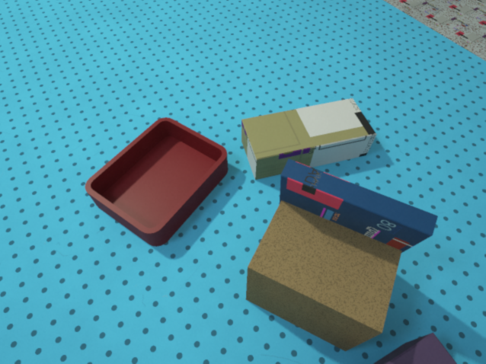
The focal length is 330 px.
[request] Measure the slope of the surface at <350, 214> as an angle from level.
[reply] Around 78 degrees
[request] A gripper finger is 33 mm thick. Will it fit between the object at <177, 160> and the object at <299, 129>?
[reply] No
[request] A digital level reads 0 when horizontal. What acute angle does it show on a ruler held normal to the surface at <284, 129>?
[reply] Around 90 degrees
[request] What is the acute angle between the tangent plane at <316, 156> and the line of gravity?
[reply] Around 0 degrees
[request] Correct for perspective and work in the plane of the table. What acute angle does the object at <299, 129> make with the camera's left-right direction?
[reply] Around 15 degrees
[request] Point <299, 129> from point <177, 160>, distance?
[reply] Around 126 mm
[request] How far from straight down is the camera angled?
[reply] Around 34 degrees
